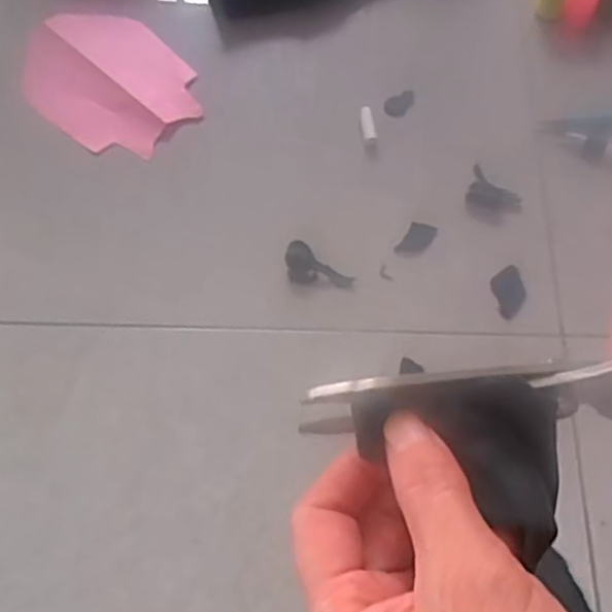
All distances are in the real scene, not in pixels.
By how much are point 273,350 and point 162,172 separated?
0.512 feet

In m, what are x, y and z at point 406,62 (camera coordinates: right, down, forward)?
(0.074, -0.181, 0.557)

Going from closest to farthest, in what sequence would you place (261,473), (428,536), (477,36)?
1. (428,536)
2. (261,473)
3. (477,36)

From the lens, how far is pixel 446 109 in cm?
54.6

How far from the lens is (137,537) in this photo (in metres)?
0.405

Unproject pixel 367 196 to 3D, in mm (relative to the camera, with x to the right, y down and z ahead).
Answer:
(41, -74, 504)

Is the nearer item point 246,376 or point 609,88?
point 246,376

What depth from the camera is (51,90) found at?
536 mm

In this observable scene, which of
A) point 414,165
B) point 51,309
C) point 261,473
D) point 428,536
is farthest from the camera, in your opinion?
point 414,165

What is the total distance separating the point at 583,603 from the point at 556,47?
39.8 centimetres

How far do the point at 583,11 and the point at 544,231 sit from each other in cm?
19.0

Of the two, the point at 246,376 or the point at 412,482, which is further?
the point at 246,376

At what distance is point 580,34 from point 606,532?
36.8cm

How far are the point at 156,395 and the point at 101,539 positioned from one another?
3.50 inches

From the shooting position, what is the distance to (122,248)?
0.488 m

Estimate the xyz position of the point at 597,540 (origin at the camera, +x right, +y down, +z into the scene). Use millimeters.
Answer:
(163, 131, 408)

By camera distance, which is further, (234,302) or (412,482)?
(234,302)

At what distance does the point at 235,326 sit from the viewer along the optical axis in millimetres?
462

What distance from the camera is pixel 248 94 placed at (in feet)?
1.783

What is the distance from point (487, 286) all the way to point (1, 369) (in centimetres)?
31.0

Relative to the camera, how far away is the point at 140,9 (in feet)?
1.880

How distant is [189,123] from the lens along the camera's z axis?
20.85 inches

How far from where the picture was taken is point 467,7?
1.930ft
